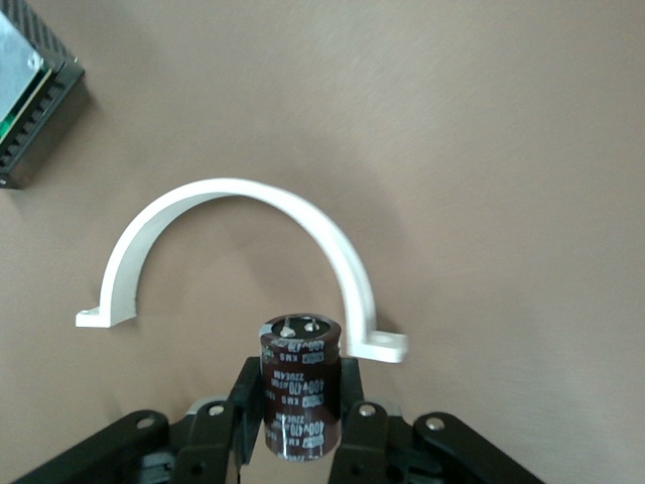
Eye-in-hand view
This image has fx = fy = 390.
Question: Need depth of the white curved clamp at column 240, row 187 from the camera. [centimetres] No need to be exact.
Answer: 21 centimetres

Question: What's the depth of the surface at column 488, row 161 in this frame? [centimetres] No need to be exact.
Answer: 20 centimetres

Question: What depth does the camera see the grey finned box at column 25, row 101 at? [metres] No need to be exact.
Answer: 0.22 metres

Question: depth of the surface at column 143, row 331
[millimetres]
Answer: 256 millimetres

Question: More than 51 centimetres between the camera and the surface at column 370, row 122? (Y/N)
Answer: N

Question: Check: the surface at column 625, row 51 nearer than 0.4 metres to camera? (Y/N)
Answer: Y

